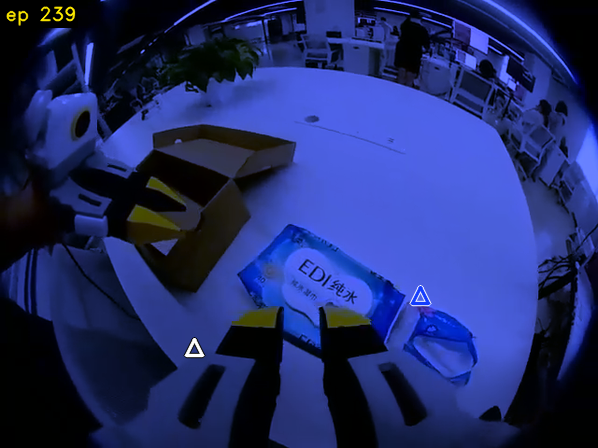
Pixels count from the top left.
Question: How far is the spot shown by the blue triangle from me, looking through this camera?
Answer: approximately 21.7 cm

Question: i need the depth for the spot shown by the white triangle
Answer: approximately 20.2 cm

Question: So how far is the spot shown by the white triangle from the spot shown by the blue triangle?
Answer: approximately 32.0 cm

